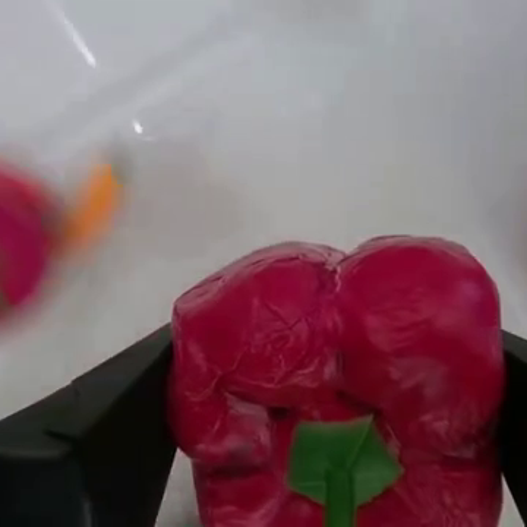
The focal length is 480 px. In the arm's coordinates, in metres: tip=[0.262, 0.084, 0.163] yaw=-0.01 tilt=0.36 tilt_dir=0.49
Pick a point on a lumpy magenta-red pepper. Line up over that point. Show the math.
Lumpy magenta-red pepper: at (337, 365)
Going straight down, the gripper lands at: (322, 351)
Gap right in the image ≈ -0.011 m (as if seen from straight overhead; perspective puts the point's pixel right of the landing spot)
Gap up in the image ≈ 0.010 m (as if seen from straight overhead; perspective puts the point's pixel below the landing spot)
Image right, in the arm's axes = (cos(yaw), sin(yaw)) = (cos(-0.01), sin(-0.01)) = (1.000, -0.010)
Image up, in the arm's axes = (-sin(yaw), cos(yaw)) = (0.010, 1.000)
Move = gap right × image right + gap up × image up = -0.011 × (1.000, -0.010) + 0.010 × (0.010, 1.000) = (-0.011, 0.010) m
Target = tip + move = (0.262, 0.084) + (-0.011, 0.010) = (0.251, 0.094) m
Length of the move = √((-0.011)² + 0.010²) = 0.015 m
Lined up to begin with (within 0.02 m)? 0.015 < 0.02, so yes
